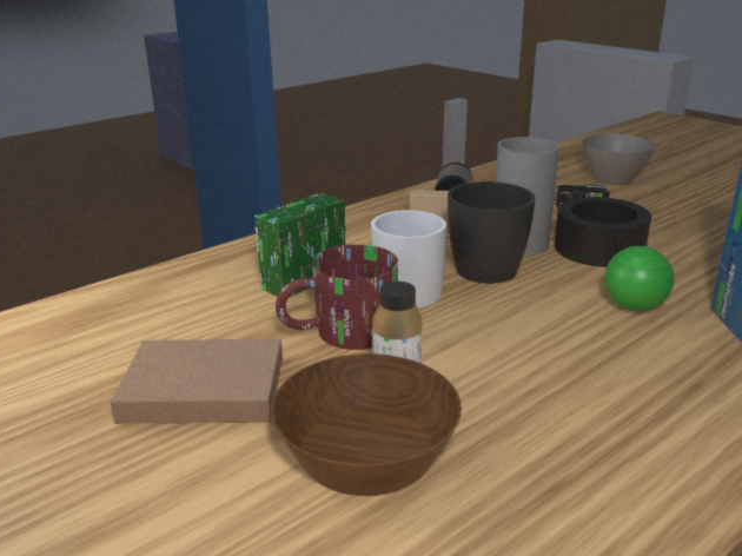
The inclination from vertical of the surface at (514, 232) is 5°.
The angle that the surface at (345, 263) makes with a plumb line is 1°.
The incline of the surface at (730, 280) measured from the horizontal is 90°.
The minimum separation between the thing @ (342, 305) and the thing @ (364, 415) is 7.5 cm.
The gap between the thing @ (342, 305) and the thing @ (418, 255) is 1.8 cm.
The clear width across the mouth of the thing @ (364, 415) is 13.7 cm.
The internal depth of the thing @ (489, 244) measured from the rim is 8.7 cm.
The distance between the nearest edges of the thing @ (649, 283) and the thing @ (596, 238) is 6.6 cm.
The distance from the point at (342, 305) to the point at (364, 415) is 11.7 cm.
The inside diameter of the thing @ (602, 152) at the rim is 10.4 cm.
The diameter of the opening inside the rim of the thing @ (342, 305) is 7.9 cm.
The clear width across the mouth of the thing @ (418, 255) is 7.0 cm.
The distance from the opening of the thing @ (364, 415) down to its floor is 4.1 cm.
